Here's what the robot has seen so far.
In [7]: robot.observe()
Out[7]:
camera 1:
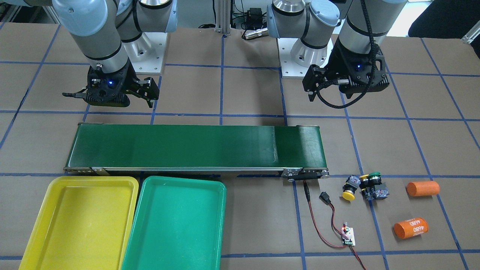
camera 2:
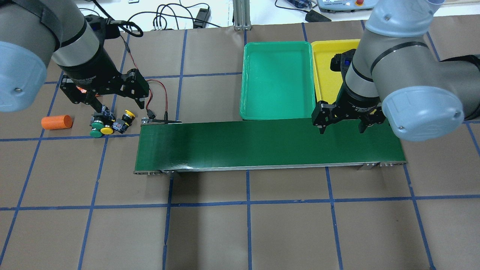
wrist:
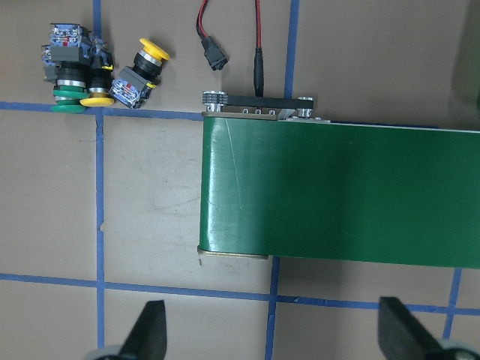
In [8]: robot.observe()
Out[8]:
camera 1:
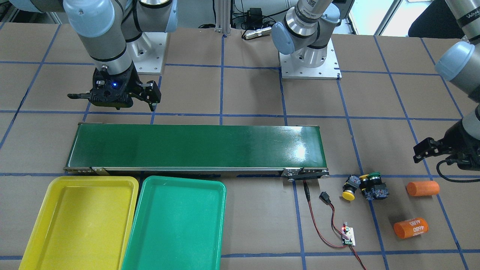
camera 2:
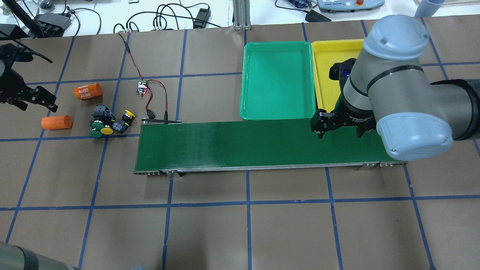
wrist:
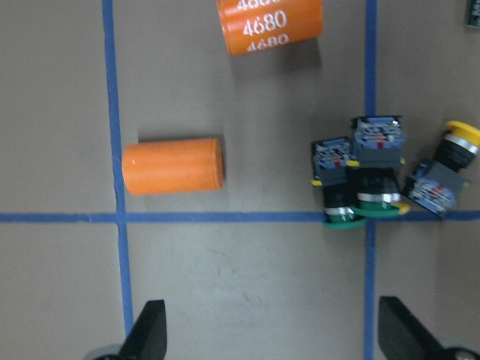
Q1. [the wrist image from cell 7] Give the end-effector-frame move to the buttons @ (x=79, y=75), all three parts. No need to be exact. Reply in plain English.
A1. Seen from the gripper's frame, the fingertips reach the buttons @ (x=79, y=75) by moving 0.20 m left, 0.15 m up and 0.25 m forward.

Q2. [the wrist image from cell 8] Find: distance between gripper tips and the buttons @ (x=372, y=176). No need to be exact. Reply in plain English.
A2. The buttons @ (x=372, y=176) lies roughly 0.16 m from the fingertips.

